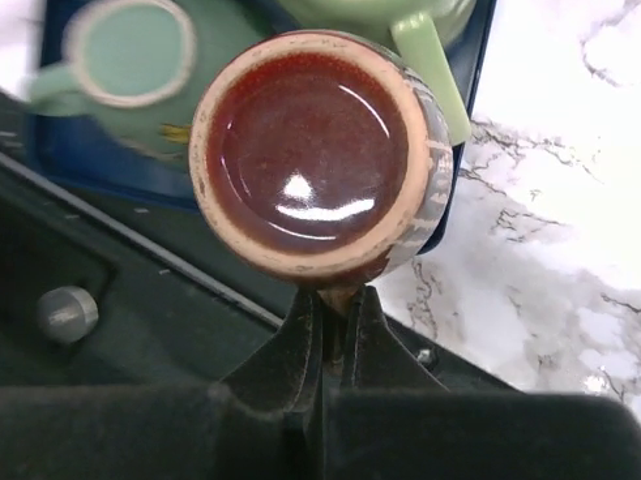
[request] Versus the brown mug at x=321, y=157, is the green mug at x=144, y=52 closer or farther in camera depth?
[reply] farther
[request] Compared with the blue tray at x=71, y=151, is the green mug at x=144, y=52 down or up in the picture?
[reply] up
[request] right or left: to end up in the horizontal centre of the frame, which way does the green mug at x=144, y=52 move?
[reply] right
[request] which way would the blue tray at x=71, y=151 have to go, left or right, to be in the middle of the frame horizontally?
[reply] right
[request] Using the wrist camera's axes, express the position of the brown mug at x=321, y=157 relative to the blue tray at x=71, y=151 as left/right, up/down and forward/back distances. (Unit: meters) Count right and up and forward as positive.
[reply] [0.144, -0.028, -0.170]
